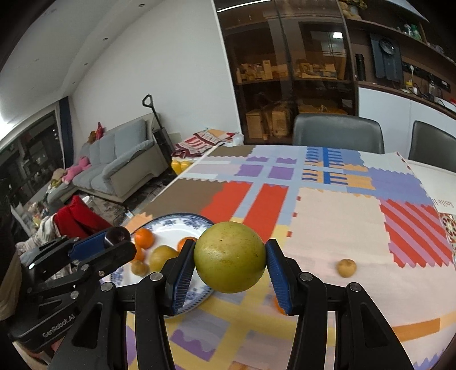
For the small brown fruit at x=346, y=267 versus the large yellow-green fruit at x=230, y=258, the bigger one in real life is the large yellow-green fruit.
Pushing the small brown fruit at x=346, y=267 to the large yellow-green fruit at x=230, y=258 moves it, in depth from the camera, closer
the large yellow-green fruit at x=230, y=258 is the destination; in depth from the camera, the plate at x=168, y=225 goes closer
Vertical direction of the small brown fruit at x=346, y=267 from the colourful patchwork cloth at x=336, y=211 in the frame: down
